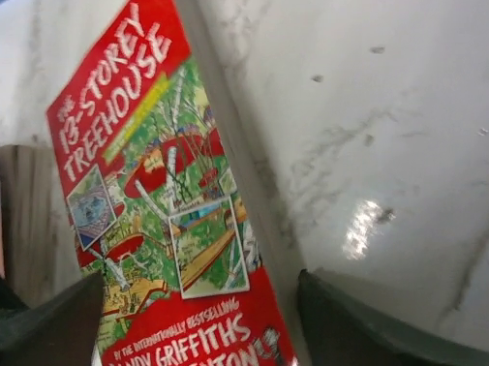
### Fingertips to the cover at (193, 334), what's the distance?
The cover at (193, 334) is 1.3 inches away.

